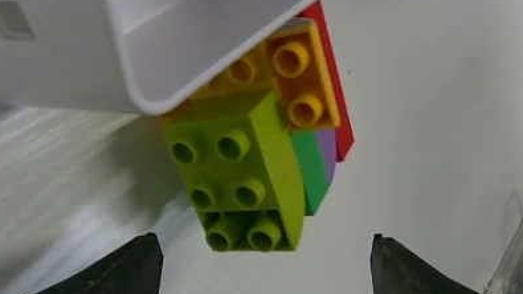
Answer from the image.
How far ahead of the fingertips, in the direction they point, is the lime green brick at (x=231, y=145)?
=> 23 mm
